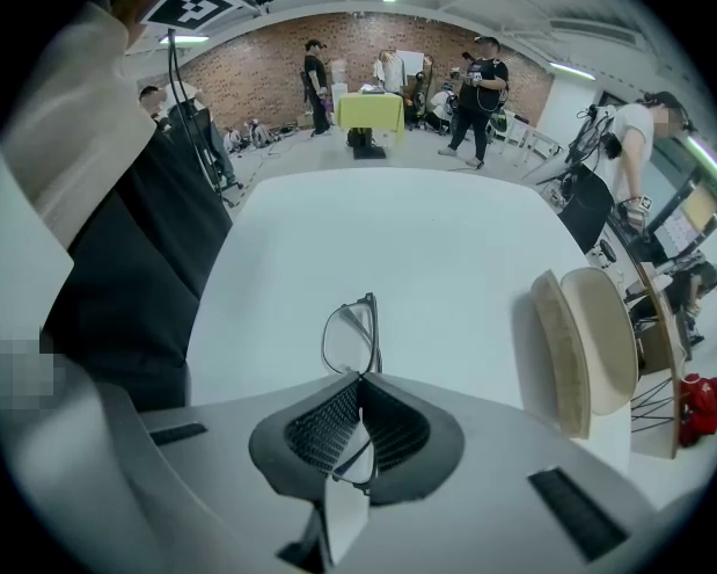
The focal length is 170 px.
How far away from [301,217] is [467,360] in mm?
250

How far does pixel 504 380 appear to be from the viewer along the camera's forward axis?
0.387ft

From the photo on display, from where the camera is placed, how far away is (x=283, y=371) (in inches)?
5.23

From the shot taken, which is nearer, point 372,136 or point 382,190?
point 382,190

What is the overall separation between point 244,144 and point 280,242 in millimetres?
4479

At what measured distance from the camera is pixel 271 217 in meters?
0.226

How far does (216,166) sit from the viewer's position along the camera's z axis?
1330 millimetres

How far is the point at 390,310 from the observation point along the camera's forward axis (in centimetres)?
15.6

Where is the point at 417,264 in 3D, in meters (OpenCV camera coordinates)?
(0.063, -0.023, 0.179)

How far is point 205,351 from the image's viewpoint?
138mm

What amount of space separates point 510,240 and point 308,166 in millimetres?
2389

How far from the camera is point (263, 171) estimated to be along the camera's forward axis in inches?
77.29

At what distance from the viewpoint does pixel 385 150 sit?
6.774 feet

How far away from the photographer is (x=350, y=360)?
0.450 feet

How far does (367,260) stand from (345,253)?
0.026 m

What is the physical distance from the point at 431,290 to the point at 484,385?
100mm

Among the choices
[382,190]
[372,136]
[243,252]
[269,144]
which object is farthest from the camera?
[269,144]

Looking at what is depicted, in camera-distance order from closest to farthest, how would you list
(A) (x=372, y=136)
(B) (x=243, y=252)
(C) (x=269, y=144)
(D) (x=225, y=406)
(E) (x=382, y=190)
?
(D) (x=225, y=406) → (B) (x=243, y=252) → (E) (x=382, y=190) → (A) (x=372, y=136) → (C) (x=269, y=144)

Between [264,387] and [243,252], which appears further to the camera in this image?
[243,252]

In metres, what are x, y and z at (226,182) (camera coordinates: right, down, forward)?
(-1.728, -1.363, 1.770)

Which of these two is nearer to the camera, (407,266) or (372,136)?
(407,266)

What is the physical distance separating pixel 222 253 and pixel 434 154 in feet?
9.537

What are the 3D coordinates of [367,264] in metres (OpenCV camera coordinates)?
(0.010, -0.023, 0.181)
